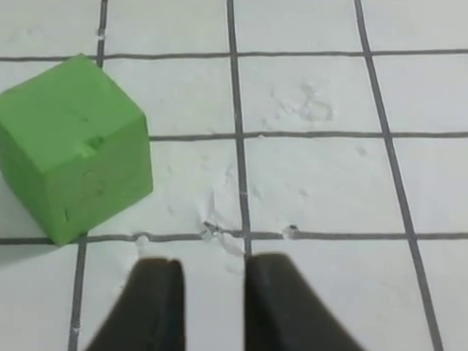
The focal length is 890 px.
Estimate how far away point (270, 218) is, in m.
0.267
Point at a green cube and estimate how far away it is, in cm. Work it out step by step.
Pixel: (65, 121)
Endpoints: (33, 78), (114, 214)
Span in pixels = √((114 - 33)² + (214 - 78)²) = 158 px
Actual span ≈ 4.7 cm
Depth = focal length × actual span / span in pixels = 890 × 4.7 / 158 = 26.5 cm
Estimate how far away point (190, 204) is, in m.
0.272
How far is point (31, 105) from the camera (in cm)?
25.3
